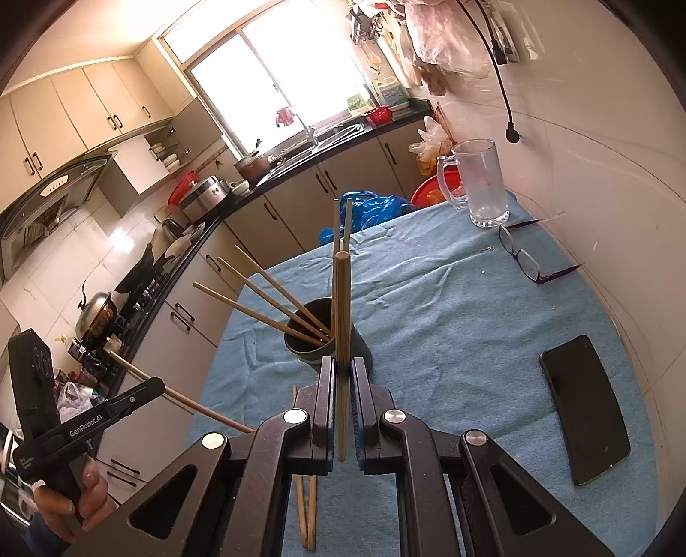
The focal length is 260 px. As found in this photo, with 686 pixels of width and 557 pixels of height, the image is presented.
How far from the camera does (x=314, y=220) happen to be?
1547 millimetres

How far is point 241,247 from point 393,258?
4.695ft

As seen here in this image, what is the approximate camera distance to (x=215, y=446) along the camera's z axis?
6.1 cm

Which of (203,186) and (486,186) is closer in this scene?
(486,186)

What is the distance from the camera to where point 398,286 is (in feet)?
1.398

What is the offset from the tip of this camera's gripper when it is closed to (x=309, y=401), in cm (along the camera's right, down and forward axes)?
(-1.1, 0.1, -4.1)

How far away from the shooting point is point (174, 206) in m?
1.741

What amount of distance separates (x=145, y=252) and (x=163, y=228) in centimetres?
73.3

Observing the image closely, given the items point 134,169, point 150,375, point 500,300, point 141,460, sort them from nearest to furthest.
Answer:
1. point 500,300
2. point 141,460
3. point 150,375
4. point 134,169

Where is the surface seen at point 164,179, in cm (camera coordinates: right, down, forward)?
(-126.9, -85.1, 147.8)

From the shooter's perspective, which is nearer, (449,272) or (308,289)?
(449,272)

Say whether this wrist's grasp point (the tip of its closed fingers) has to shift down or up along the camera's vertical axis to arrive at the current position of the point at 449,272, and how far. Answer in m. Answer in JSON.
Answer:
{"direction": "up", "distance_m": 0.074}

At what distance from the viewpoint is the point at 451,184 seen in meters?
0.826

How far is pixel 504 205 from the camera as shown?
1.262ft

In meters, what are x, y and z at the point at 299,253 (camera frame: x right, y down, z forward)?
(-0.259, -0.288, 1.726)

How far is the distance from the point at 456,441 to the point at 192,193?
1.776m

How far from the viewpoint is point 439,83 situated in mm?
668

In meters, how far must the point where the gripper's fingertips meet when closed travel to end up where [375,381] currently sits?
0.218

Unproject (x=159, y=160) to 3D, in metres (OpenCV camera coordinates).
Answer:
(-1.262, -0.960, 1.360)

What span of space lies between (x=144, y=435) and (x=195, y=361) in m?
0.457

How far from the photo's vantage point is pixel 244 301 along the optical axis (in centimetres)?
64.4

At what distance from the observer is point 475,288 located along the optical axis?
0.347 m

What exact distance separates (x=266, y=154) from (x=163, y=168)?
0.804m

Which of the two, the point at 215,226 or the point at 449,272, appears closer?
the point at 449,272

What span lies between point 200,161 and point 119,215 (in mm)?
795

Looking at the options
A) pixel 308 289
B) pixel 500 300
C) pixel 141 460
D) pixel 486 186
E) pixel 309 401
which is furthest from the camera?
pixel 141 460

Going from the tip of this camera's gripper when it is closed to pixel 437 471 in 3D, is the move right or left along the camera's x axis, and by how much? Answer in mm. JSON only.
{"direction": "right", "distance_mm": 24}
